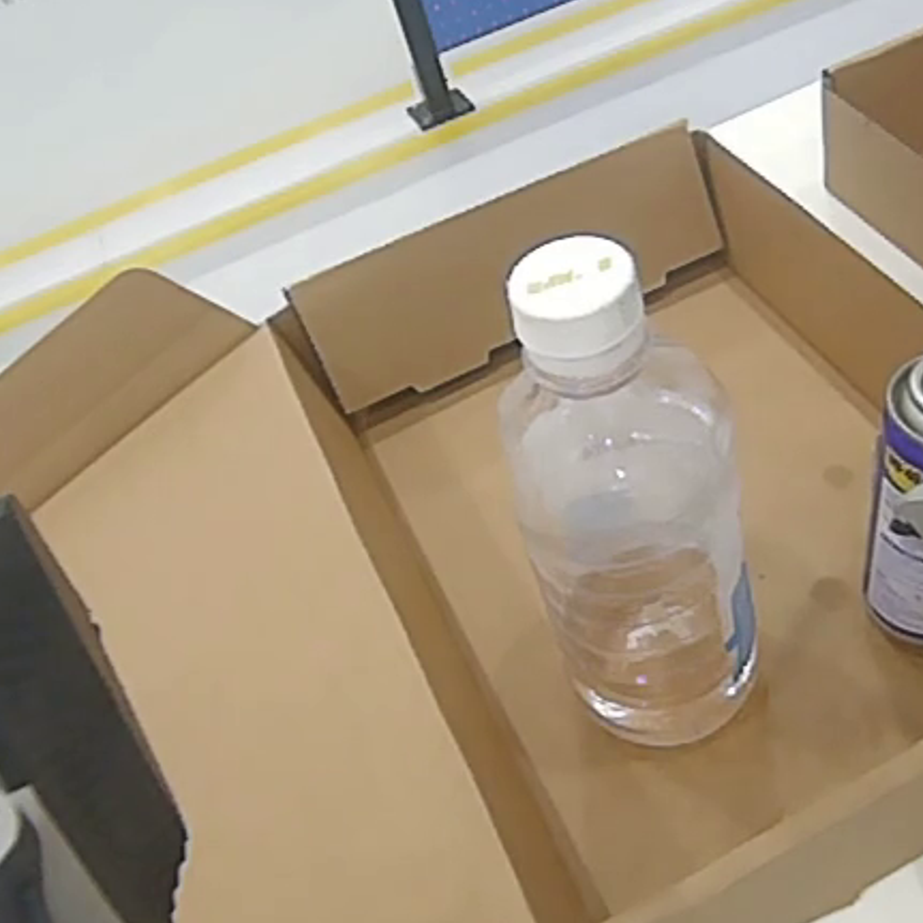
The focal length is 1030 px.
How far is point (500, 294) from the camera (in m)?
0.476
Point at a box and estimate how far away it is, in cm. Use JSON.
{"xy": [283, 527], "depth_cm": 37.4}
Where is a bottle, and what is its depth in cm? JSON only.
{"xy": [615, 425], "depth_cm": 25.1}
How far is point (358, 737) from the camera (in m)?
0.309
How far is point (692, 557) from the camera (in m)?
0.275
